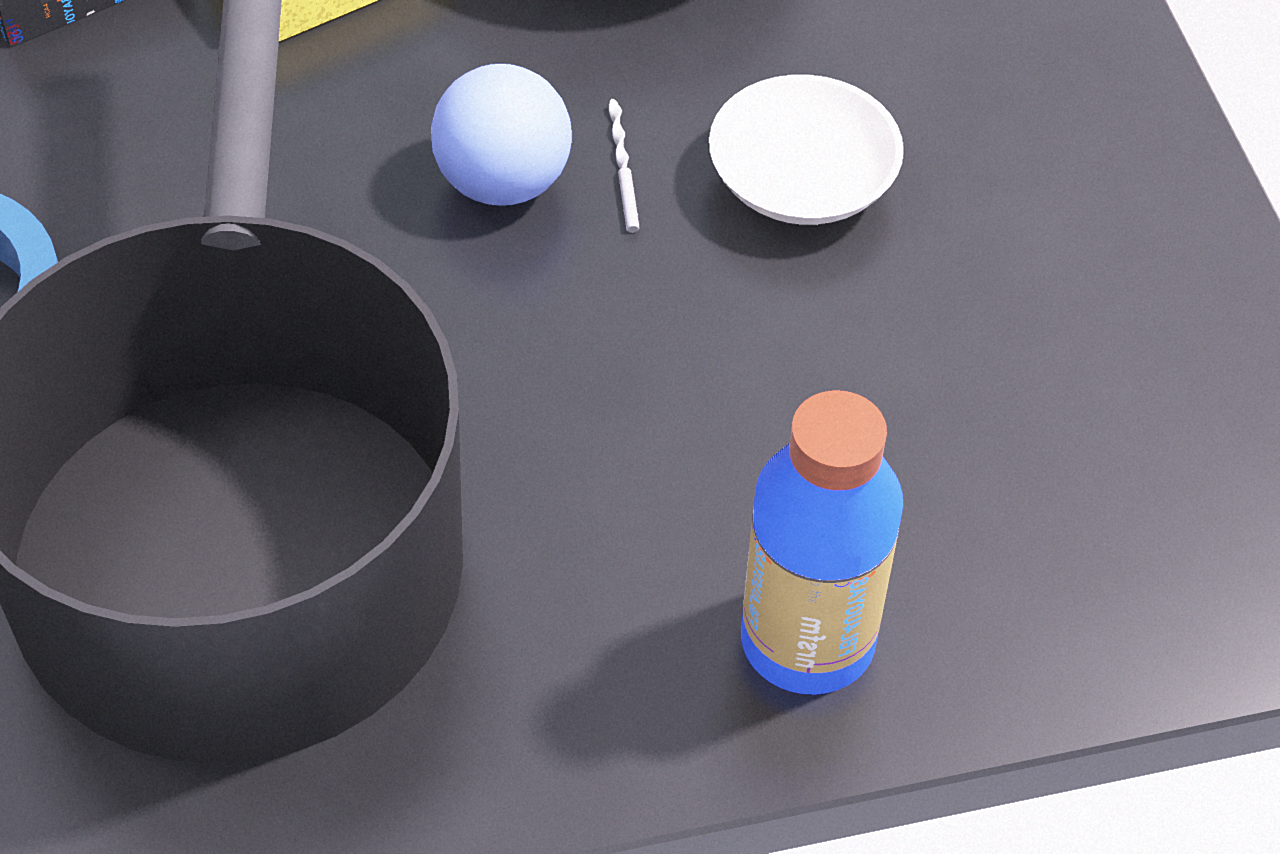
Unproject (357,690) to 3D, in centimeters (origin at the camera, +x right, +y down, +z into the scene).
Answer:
(-9.7, 9.0, 79.9)

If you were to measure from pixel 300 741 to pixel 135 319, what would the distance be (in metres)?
0.169

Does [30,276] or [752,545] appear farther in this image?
[30,276]

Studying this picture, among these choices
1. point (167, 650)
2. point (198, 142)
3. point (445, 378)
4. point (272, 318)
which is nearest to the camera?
point (167, 650)

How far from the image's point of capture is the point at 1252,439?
0.897 metres

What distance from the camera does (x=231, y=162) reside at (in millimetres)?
839

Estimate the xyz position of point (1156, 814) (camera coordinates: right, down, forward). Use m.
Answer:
(0.405, 0.304, 1.834)

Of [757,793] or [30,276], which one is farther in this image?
[30,276]

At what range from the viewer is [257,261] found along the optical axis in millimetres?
843

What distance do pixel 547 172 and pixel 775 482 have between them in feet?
0.739

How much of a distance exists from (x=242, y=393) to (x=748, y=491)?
0.648ft

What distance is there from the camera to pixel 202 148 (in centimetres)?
97.6

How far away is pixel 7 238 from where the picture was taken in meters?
0.915

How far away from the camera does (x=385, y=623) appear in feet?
2.562

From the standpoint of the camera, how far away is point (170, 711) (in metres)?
0.777

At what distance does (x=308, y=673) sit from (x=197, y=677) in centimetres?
3.7

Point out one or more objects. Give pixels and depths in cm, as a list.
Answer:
- ball (501, 134): 91.7 cm
- bowl (806, 148): 97.7 cm

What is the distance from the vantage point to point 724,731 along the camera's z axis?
818mm
